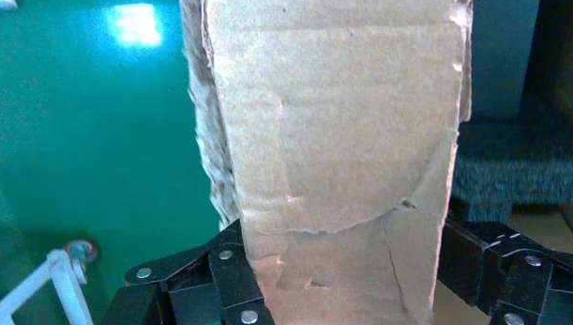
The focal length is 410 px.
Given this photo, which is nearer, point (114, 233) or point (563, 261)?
point (563, 261)

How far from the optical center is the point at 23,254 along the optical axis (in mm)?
1479

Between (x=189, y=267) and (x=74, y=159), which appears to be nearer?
(x=189, y=267)

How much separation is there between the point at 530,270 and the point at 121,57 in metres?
1.123

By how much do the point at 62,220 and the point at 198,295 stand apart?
1436 millimetres

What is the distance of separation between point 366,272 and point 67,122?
4.107ft

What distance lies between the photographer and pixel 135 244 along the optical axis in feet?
4.454

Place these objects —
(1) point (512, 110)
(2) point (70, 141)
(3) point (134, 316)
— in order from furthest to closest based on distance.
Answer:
(2) point (70, 141) → (1) point (512, 110) → (3) point (134, 316)

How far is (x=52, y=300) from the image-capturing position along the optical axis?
121.8cm

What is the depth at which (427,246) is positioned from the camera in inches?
4.46

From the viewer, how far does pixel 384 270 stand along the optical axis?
12.0 cm

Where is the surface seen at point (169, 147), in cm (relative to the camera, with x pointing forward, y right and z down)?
(117.6, -32.2, -3.9)

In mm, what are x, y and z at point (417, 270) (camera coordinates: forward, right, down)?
(117, 39, 32)

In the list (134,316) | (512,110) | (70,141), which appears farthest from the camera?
(70,141)

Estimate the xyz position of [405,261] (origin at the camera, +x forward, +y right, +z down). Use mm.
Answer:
(117, 36, 29)

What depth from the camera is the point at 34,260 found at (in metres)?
1.484

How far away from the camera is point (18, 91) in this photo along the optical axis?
3.894 feet

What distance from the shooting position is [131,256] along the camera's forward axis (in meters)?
1.385

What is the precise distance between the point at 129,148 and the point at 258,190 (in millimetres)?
1168

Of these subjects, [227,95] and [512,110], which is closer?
[227,95]

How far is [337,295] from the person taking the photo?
12.5 cm

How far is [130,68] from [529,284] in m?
1.119

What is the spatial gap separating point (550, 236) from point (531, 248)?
290 millimetres
